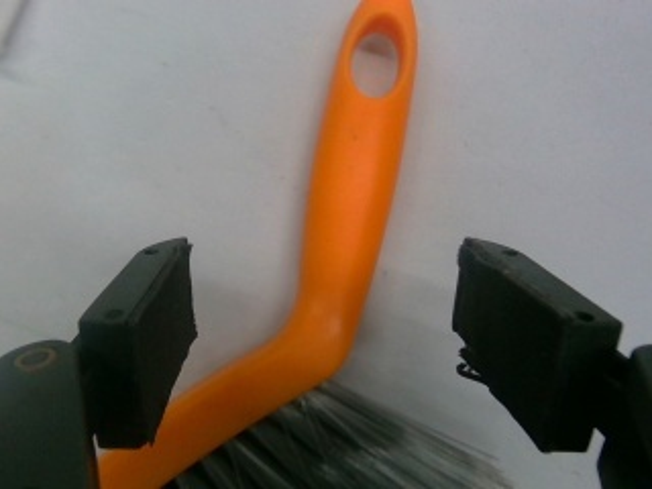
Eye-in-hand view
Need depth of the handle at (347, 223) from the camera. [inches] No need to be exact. 5 in.
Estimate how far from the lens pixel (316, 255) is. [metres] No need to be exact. 0.13 m.
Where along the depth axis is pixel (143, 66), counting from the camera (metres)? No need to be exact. 0.14 m.
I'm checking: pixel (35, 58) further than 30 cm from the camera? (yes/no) No.
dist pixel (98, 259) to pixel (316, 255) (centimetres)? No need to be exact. 7 cm.
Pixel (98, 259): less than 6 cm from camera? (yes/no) No.
